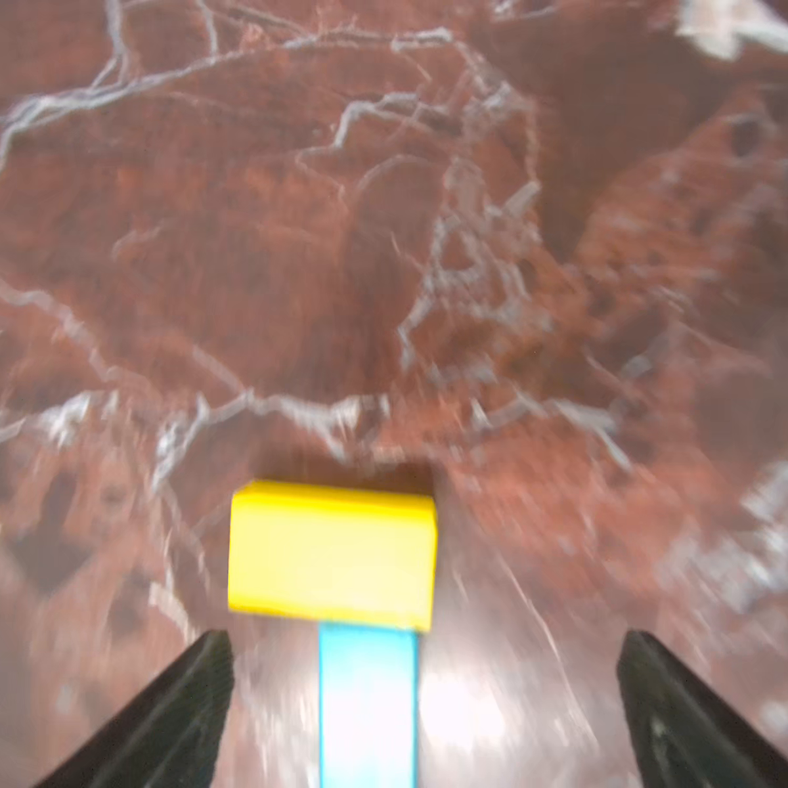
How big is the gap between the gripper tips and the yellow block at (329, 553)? Around 4.5 cm
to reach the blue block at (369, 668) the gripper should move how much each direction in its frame 1.7 cm left, then 3.9 cm down, then 2.1 cm forward
